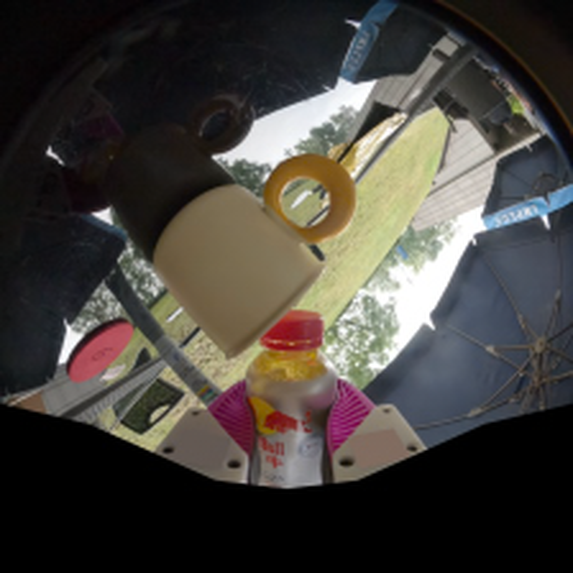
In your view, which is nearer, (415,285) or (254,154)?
(254,154)

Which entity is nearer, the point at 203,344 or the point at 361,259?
the point at 203,344

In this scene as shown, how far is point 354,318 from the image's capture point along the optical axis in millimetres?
4629

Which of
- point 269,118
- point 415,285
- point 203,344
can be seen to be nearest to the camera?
point 269,118

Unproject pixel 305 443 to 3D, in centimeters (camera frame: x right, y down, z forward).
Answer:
(1.1, 9.0, 10.4)

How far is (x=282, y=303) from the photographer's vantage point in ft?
0.327

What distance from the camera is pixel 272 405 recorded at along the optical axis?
10.4cm

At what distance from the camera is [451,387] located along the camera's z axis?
121.0cm

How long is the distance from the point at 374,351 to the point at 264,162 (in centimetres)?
502.7

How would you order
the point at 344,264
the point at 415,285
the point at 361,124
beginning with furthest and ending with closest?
the point at 415,285, the point at 344,264, the point at 361,124

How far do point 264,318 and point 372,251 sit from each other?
4.691 meters

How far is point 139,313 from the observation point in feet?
0.488

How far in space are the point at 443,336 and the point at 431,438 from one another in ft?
3.080

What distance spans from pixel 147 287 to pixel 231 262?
0.254 ft

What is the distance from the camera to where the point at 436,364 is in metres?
1.473

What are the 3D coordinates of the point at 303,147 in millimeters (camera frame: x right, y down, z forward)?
(11, -98, 135)

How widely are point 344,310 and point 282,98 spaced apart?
15.759ft

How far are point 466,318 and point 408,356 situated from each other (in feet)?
2.284

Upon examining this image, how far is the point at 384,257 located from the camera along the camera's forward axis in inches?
184.13

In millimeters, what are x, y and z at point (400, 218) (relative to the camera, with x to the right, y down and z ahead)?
(2511, -1491, 4350)

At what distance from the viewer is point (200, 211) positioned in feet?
0.302

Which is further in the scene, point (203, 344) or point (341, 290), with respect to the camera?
point (341, 290)

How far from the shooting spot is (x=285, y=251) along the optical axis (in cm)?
10.4
